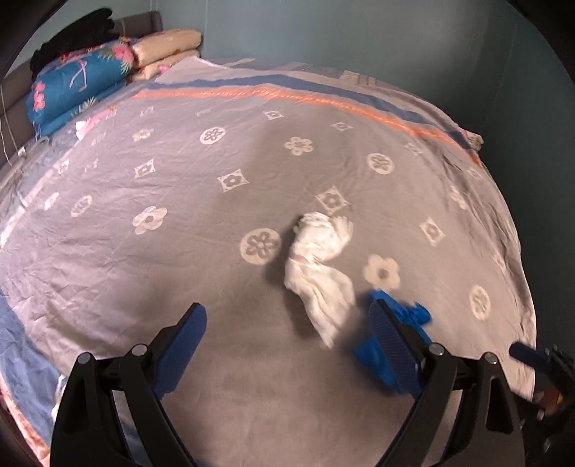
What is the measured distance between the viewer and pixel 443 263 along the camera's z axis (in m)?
0.234

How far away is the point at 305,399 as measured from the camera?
5.77 inches

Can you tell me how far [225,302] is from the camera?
193 mm

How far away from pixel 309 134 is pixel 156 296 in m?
0.334

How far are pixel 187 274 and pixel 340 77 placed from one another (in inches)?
45.40

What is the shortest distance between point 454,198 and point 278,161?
0.303 m

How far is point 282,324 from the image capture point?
185mm

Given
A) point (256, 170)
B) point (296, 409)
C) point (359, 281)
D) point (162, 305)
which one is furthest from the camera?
point (256, 170)

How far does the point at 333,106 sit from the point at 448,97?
115.7 cm

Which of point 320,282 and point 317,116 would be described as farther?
point 317,116

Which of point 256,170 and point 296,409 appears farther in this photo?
point 256,170

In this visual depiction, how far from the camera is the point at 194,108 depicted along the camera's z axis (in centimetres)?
39.7

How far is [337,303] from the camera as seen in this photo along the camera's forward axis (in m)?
0.181

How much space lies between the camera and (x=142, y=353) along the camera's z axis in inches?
2.59

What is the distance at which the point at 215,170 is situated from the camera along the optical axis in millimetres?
291

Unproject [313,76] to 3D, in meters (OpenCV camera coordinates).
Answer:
(0.075, -0.489, 0.504)

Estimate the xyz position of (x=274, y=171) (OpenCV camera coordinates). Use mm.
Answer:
(-19, -102, 296)

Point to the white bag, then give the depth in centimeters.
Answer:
[318, 266], 20.2 centimeters
